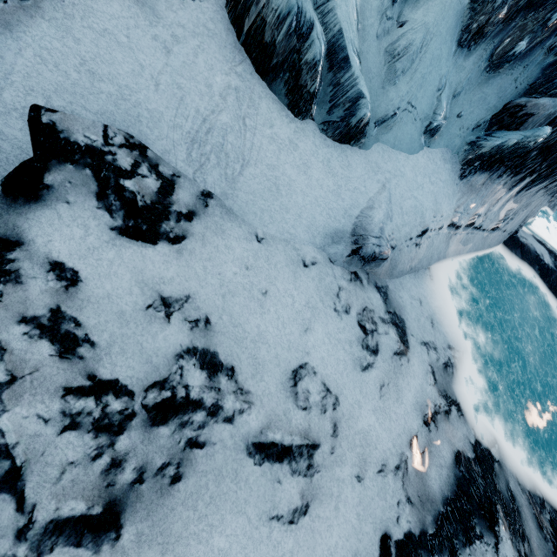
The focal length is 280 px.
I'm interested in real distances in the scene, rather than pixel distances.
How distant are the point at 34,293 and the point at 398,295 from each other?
805 centimetres

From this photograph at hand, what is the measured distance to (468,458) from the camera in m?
7.34

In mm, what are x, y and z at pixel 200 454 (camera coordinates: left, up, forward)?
(1166, -2638, 4168)

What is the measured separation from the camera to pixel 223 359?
4.75 m

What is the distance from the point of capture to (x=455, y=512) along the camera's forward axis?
6266 millimetres

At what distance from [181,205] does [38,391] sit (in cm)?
341

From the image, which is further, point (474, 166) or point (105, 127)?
point (474, 166)

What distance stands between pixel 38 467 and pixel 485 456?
1010 cm

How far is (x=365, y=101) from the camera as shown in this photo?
6.20 meters

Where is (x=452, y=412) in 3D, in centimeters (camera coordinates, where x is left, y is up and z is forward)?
(-479, -368, 768)

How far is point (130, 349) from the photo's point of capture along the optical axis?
13.2 feet

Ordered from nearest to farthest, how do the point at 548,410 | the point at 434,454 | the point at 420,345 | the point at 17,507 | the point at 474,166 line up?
the point at 17,507 → the point at 434,454 → the point at 420,345 → the point at 474,166 → the point at 548,410

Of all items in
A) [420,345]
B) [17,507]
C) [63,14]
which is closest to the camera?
[17,507]

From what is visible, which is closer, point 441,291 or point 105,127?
point 105,127

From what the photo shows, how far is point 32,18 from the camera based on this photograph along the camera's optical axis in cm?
417

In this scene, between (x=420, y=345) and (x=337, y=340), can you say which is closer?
(x=337, y=340)

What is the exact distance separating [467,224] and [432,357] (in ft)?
17.7

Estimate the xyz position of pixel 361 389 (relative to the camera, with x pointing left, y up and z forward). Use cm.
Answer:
(-183, -245, 614)

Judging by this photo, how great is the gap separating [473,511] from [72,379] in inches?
342

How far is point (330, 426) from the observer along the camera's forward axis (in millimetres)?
5434

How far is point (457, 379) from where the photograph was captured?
28.1 feet

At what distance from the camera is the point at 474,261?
12070 mm

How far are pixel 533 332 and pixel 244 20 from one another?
1631 centimetres
